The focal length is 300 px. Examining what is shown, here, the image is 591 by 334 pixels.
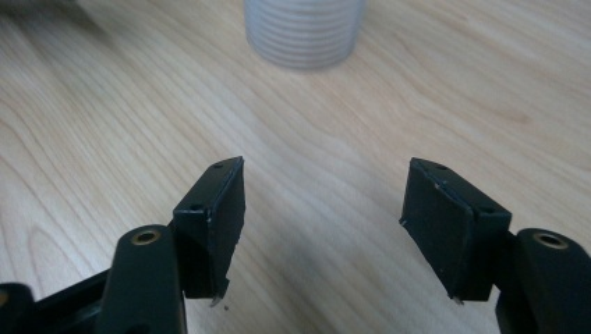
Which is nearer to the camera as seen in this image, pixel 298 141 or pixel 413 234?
pixel 413 234

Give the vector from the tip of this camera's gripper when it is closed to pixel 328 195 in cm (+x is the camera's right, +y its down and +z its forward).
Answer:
(0.6, 0.7, 2.7)

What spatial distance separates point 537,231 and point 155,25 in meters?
0.220

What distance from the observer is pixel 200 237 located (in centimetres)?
6.9

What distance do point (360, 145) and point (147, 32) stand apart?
15.1 centimetres

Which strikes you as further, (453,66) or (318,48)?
(453,66)

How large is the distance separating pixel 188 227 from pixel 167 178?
0.078 m

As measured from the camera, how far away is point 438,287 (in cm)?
12.1

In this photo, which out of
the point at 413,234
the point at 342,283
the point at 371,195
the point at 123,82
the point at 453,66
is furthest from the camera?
the point at 453,66

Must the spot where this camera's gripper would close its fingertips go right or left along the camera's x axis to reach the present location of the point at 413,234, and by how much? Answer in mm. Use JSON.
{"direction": "right", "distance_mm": 28}

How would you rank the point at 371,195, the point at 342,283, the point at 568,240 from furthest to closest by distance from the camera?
the point at 371,195
the point at 342,283
the point at 568,240

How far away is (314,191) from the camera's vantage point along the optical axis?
0.459ft

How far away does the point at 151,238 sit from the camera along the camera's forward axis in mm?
68

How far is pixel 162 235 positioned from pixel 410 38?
0.668 ft

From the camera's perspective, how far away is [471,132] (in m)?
0.165

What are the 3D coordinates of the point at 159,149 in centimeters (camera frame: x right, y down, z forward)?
(-6.6, -0.8, 14.6)

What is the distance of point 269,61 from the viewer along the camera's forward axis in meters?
0.182

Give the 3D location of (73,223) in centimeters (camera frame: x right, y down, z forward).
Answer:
(-9.2, 2.4, 12.5)

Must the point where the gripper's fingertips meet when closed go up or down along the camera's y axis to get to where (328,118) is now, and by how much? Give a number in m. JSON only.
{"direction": "up", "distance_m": 0.032}

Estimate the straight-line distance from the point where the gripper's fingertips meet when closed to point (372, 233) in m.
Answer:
0.039

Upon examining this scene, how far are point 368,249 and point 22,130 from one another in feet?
0.569

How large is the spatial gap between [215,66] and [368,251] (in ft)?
0.438

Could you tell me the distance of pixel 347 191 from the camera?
0.463 ft

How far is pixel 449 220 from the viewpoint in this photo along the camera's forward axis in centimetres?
7.6

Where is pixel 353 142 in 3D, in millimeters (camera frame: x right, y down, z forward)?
(30, -12, 156)

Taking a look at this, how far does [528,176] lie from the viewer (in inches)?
6.00

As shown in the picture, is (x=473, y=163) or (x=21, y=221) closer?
(x=21, y=221)
